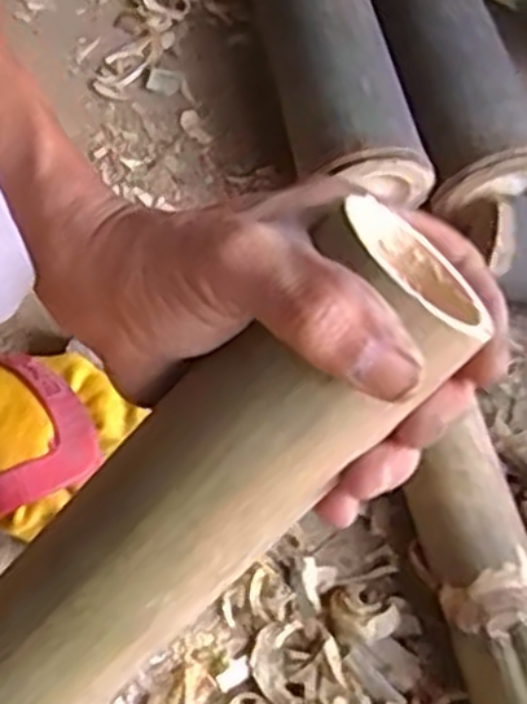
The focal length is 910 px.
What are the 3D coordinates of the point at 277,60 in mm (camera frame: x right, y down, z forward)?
(10, -195, 593)

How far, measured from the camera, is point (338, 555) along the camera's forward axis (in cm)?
49.0

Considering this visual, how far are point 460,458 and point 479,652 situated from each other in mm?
86

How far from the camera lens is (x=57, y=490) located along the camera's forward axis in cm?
37.6

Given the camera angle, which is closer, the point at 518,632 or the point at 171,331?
the point at 171,331

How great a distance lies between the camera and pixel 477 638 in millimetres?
439

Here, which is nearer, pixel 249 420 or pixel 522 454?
pixel 249 420

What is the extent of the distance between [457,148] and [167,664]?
32.2 centimetres

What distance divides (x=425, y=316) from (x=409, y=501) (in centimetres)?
27.1

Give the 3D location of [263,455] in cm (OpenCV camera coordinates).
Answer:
(0.0, 2.7, 24.6)

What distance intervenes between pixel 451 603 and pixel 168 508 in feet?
0.77

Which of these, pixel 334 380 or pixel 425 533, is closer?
pixel 334 380

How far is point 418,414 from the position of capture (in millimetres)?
250

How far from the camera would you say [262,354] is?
244mm

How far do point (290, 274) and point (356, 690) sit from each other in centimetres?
29.5

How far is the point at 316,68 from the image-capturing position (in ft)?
1.82

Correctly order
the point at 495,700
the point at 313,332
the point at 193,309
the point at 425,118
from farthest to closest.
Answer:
the point at 425,118
the point at 495,700
the point at 193,309
the point at 313,332

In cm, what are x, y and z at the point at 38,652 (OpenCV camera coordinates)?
(-6.8, 9.0, 28.0)

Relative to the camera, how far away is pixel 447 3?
584 mm

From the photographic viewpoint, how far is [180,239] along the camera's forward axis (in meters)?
0.24

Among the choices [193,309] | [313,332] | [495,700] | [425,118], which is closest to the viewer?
[313,332]

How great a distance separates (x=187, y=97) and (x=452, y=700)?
1.318 feet

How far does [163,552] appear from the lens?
26.1 centimetres
